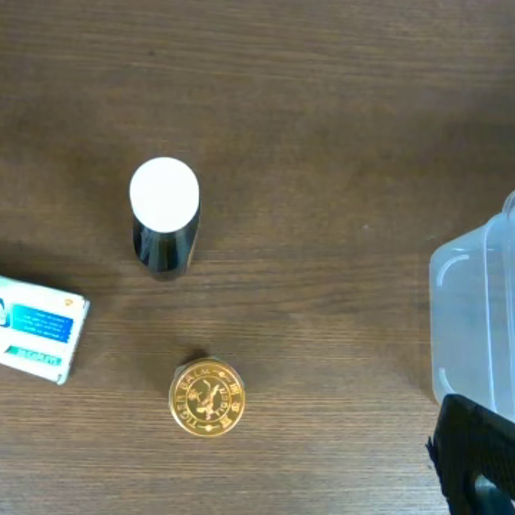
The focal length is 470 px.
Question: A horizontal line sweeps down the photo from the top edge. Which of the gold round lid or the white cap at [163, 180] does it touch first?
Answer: the white cap

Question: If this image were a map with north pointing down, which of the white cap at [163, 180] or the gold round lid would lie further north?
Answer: the gold round lid

